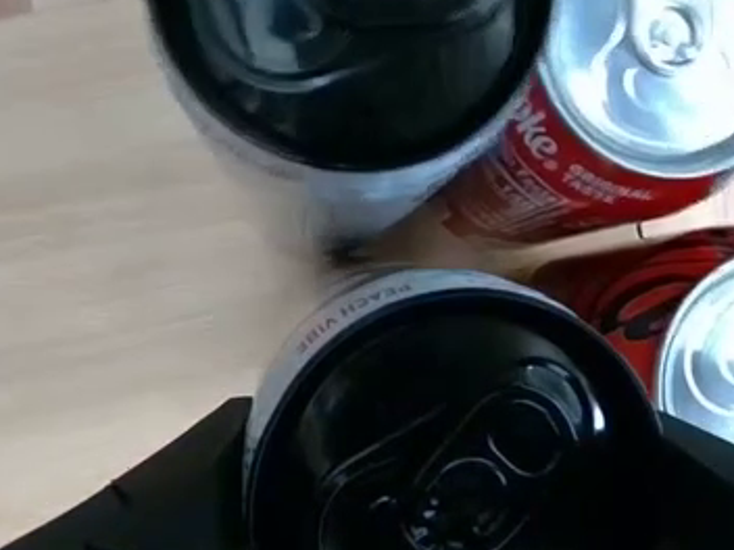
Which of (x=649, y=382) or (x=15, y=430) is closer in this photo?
(x=649, y=382)

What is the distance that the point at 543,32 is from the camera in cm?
9.3

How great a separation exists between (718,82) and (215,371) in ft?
0.590

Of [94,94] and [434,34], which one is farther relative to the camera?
[94,94]

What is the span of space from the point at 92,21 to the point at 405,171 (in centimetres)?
19.4

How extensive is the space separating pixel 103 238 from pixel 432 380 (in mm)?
186

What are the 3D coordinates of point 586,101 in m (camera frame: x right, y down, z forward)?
(0.042, -0.033, 0.128)

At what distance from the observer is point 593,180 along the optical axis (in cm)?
13.4

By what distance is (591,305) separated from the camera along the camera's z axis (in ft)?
0.488

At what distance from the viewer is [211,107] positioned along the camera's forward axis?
90 millimetres

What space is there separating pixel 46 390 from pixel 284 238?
0.098m

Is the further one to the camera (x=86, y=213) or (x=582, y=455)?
(x=86, y=213)

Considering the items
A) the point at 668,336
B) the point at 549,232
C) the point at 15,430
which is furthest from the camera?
the point at 15,430

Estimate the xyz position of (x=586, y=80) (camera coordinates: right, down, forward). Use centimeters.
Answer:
(4.2, -3.7, 12.8)

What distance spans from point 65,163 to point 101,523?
20.1 centimetres

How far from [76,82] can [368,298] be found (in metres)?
0.194

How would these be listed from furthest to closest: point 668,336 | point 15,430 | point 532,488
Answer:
point 15,430
point 668,336
point 532,488

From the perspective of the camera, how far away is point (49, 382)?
23.7 cm

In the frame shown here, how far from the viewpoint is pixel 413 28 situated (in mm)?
92

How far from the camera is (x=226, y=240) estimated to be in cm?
24.3

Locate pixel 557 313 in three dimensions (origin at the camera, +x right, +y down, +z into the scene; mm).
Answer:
(25, 5, 86)

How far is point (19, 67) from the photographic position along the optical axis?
0.239m

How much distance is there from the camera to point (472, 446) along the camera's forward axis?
0.085 metres
